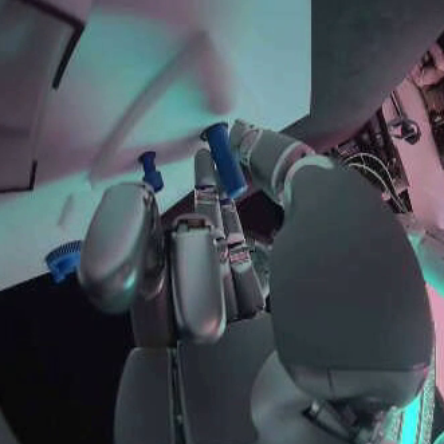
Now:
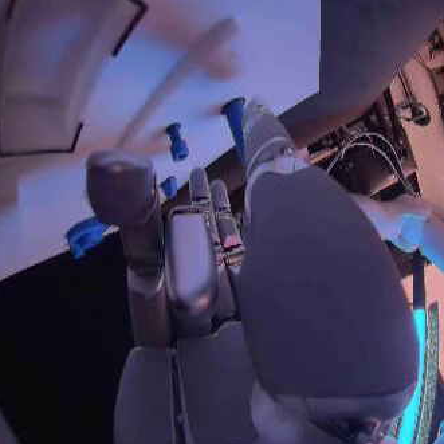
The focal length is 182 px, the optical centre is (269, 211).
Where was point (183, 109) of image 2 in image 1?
[157, 135]
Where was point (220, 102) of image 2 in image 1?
[199, 128]
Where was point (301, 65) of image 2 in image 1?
[290, 85]
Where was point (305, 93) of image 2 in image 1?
[295, 115]
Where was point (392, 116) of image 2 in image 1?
[384, 134]
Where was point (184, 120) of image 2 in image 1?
[159, 147]
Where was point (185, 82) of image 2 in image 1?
[155, 108]
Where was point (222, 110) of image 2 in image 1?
[201, 136]
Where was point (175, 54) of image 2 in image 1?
[141, 76]
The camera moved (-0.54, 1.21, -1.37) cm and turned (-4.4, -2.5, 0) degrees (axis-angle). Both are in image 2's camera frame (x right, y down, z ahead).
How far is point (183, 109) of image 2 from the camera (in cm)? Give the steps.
Match in image 1: (157, 135)
Lens distortion: too large to triangulate
Depth: about 10.6 cm
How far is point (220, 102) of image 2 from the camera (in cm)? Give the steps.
Match in image 1: (199, 128)
Lens distortion: too large to triangulate
Depth: about 12.5 cm
